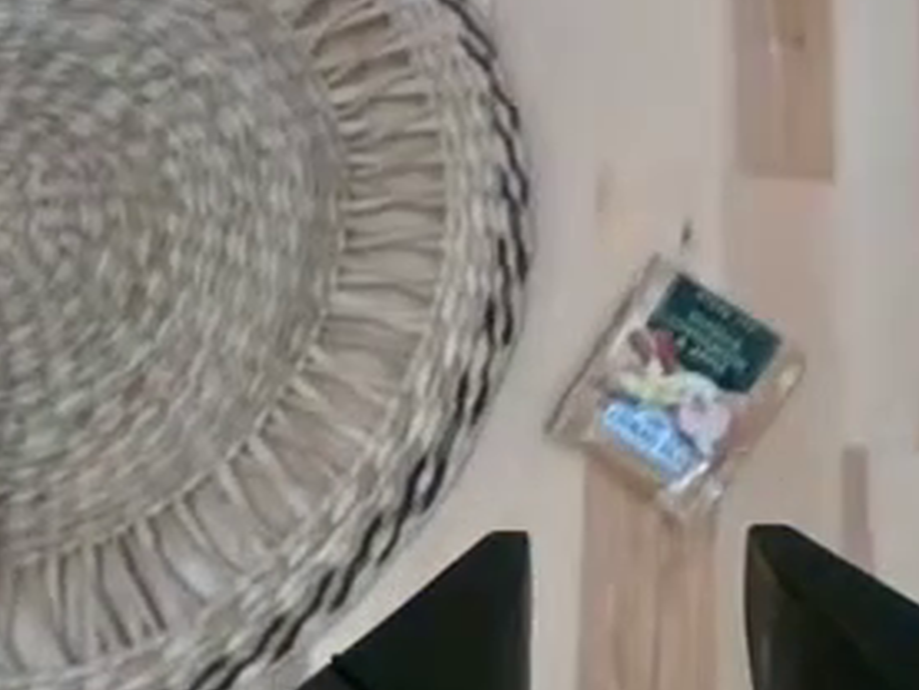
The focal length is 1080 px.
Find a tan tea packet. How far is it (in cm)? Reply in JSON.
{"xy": [668, 406], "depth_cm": 37.4}
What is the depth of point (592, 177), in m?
0.397
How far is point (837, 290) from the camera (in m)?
0.391
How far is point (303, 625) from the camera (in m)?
0.352
